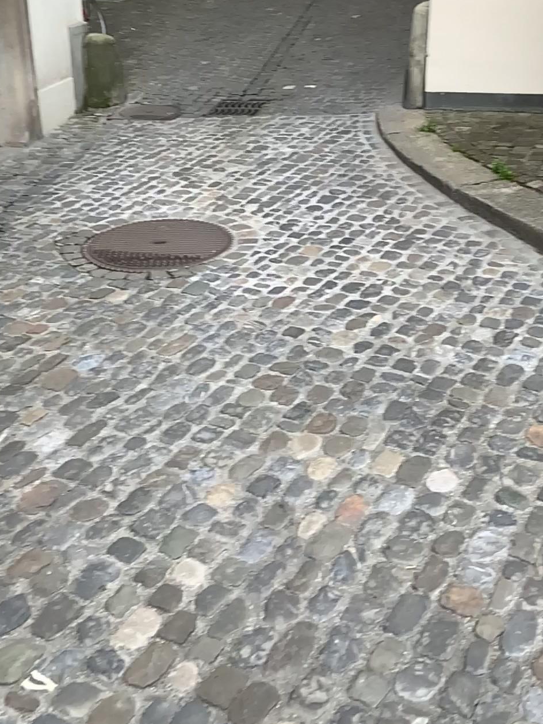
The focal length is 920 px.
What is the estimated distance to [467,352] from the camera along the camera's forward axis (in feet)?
10.6

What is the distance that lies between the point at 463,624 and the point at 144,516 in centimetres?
85

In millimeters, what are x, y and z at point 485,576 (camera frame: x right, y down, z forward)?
(495, 496, 2198)

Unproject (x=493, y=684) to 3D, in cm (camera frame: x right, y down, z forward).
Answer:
(44, 64, 191)

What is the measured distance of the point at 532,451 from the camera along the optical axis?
2.67 m

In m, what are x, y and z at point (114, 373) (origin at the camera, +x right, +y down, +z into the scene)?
(-0.54, 0.04, 3.14)

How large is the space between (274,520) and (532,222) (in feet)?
8.25

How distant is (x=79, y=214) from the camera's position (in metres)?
4.68

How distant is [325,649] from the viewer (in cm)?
201

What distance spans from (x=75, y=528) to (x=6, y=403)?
0.75 meters

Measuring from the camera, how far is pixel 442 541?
2312mm

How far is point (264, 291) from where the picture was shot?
3.73 m

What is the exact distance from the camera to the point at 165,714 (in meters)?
1.85

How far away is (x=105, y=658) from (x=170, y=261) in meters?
2.35

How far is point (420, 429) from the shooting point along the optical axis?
2.78 metres

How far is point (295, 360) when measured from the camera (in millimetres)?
3186

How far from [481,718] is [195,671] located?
0.57m
